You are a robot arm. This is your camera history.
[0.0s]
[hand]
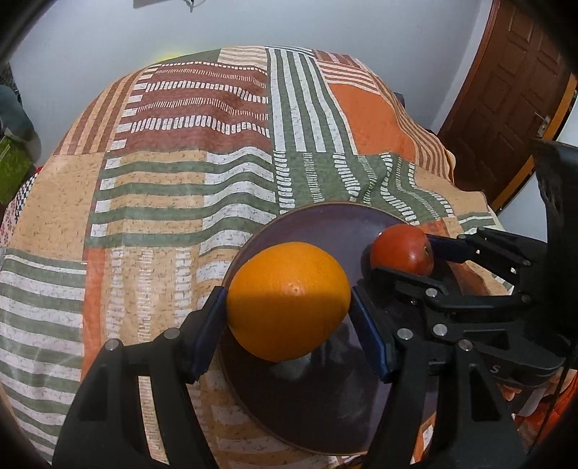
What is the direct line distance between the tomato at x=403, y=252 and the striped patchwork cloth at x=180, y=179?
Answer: Roughly 19.5 centimeters
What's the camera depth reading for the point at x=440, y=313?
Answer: Roughly 8.9 centimeters
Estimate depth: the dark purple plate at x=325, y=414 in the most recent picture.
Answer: Roughly 10.3 centimeters
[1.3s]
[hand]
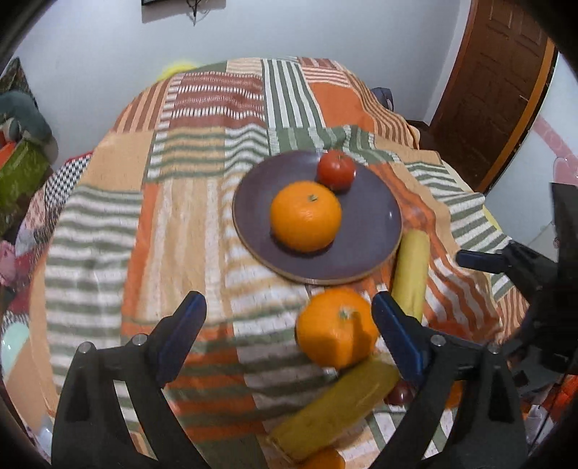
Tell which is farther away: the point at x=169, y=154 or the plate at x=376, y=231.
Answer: The point at x=169, y=154
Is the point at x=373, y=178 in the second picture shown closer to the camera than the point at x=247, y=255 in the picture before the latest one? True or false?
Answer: False
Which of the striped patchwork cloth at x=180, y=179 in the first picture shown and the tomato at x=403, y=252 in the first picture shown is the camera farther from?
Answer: The striped patchwork cloth
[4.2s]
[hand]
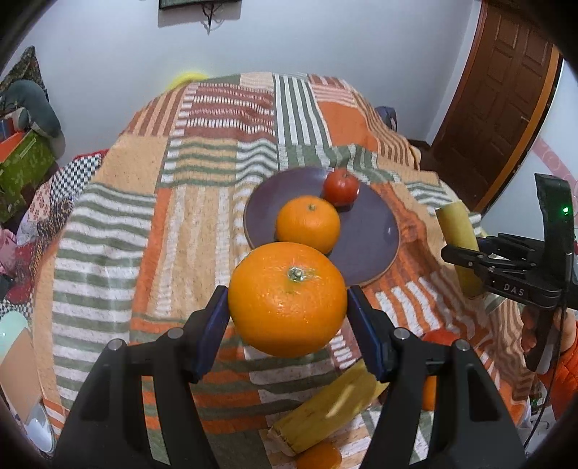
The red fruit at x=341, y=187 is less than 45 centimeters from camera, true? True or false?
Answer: True
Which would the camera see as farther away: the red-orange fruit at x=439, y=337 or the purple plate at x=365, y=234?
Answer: The purple plate
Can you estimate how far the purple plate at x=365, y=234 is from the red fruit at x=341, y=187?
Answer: Roughly 6.6 centimeters
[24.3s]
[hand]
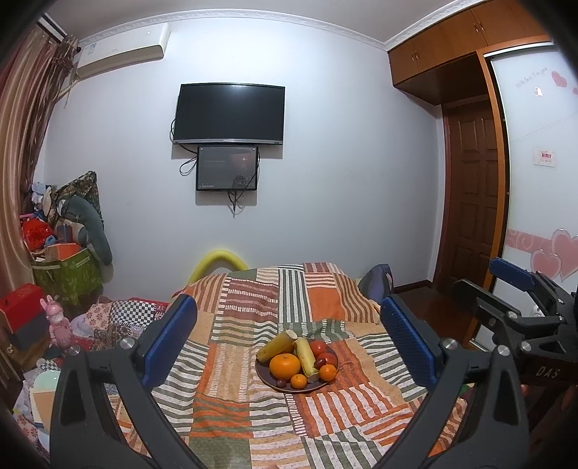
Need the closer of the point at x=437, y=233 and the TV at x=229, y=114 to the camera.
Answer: The TV at x=229, y=114
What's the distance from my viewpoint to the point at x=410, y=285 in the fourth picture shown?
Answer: Roughly 208.7 centimeters
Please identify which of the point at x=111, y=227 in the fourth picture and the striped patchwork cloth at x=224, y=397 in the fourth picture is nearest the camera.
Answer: The striped patchwork cloth at x=224, y=397 in the fourth picture
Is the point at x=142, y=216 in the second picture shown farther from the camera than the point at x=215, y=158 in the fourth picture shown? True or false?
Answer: False
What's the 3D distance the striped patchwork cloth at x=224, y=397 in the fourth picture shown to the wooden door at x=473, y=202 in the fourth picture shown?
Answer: Roughly 230.7 centimeters
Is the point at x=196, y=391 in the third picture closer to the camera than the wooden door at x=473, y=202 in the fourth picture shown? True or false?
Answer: True
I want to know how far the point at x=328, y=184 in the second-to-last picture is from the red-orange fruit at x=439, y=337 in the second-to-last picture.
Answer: Roughly 21.9 centimeters
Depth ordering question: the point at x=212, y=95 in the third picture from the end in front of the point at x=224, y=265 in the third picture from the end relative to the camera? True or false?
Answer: False
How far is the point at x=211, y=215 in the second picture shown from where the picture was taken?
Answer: Roughly 25.1 centimeters
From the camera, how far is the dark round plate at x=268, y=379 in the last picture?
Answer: Roughly 40.4 centimeters
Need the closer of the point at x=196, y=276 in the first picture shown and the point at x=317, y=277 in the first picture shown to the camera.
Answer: The point at x=317, y=277 in the first picture shown
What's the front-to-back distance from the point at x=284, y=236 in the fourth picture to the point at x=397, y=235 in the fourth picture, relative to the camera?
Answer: Roughly 30.7 centimeters
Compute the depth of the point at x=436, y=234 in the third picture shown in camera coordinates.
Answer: Roughly 27.2 centimeters
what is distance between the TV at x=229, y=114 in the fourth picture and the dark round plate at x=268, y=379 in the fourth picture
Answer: Roughly 142.3 centimeters
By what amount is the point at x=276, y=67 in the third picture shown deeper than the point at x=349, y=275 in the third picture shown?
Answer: Roughly 77.0 centimeters
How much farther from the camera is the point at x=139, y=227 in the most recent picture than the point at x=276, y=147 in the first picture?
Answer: 104.3 centimeters
